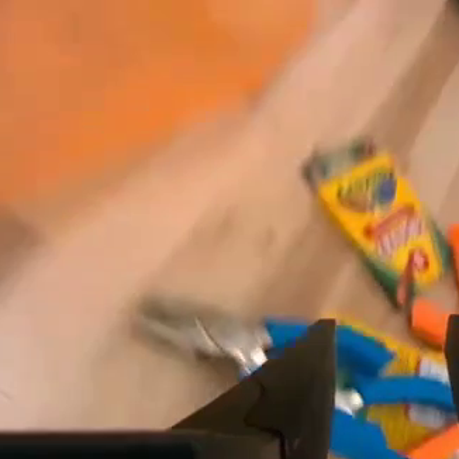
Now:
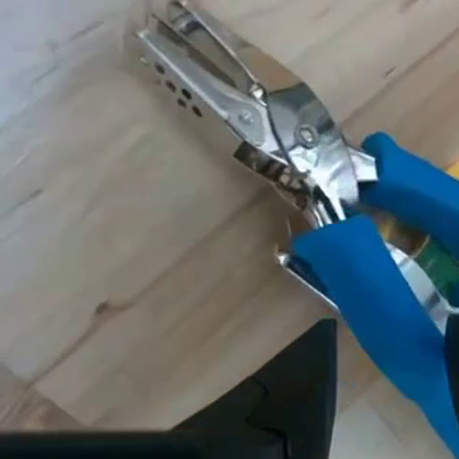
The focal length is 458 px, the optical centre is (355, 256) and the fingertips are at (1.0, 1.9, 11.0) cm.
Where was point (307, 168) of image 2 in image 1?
[232, 349]
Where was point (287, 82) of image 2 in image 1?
[212, 313]
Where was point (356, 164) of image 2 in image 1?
[258, 337]
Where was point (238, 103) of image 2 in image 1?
[191, 333]
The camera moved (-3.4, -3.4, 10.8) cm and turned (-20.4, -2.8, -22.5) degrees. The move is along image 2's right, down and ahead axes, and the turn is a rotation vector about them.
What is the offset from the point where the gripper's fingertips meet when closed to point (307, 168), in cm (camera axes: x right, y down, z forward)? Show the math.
In image 1: (232, 349)
Lens distortion: small
Corrected for the turn = (232, 349) rotated by (20.4, 2.8, 22.5) degrees = (260, 138)
Shift in x = 260 - 307 = -47 px
Pixels from centre = 260 - 355 = -95 px
Depth = (focal length * move right - pixels from centre * move ahead) / shift = (458 * (-3.4) - (-95) * 10.8) / (-47) = (-1557.2 - (-1026)) / (-47) = -531.2 / (-47) = 11.3 cm
Right of the camera = (x - centre x) * depth / focal length = (307 - 355) * 11.3 / 458 = -1.2 cm
Down from the camera = (y - centre y) * depth / focal length = (168 - 256) * 11.3 / 458 = -2.2 cm
From the fingertips = (right, down, depth) - fingertips = (-1.2, -2.2, 11.3) - (1.0, 1.9, 11.0) = (-2.2, -4.1, 0.3) cm
Would closing now pinch that exact spot? no
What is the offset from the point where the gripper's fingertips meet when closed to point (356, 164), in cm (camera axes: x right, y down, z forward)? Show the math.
In image 1: (258, 337)
Lens distortion: small
Corrected for the turn = (258, 337) rotated by (20.4, 2.8, 22.5) degrees = (288, 137)
Shift in x = 288 - 356 = -68 px
Pixels from centre = 288 - 355 = -67 px
Depth = (focal length * move right - pixels from centre * move ahead) / shift = (458 * (-3.4) - (-67) * 10.8) / (-68) = (-1557.2 - (-723.6)) / (-68) = -833.6 / (-68) = 12.3 cm
Right of the camera = (x - centre x) * depth / focal length = (356 - 355) * 12.3 / 458 = 0.0 cm
Down from the camera = (y - centre y) * depth / focal length = (164 - 256) * 12.3 / 458 = -2.5 cm
From the fingertips = (right, down, depth) - fingertips = (0.0, -2.5, 12.3) - (1.0, 1.9, 11.0) = (-1.0, -4.4, 1.3) cm
Would closing now pinch that exact spot? no
